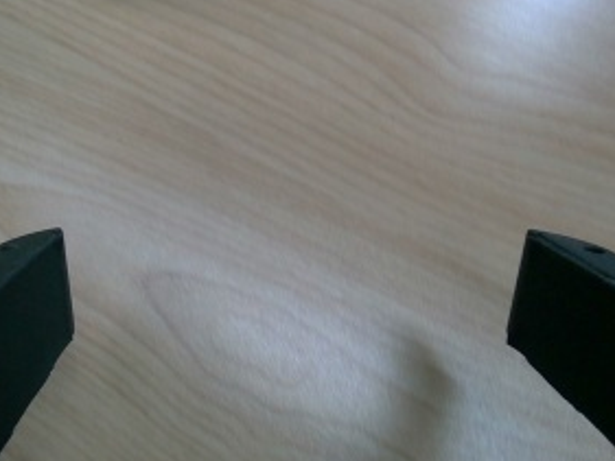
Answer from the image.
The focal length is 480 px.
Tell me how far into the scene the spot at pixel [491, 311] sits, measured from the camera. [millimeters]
127 millimeters
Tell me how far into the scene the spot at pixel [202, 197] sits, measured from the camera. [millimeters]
128 millimeters
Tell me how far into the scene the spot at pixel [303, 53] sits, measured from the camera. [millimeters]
162 millimeters
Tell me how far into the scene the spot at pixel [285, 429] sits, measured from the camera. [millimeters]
104 millimeters
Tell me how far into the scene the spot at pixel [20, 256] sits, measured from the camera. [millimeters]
71 millimeters
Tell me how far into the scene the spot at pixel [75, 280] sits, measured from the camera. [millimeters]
111 millimeters
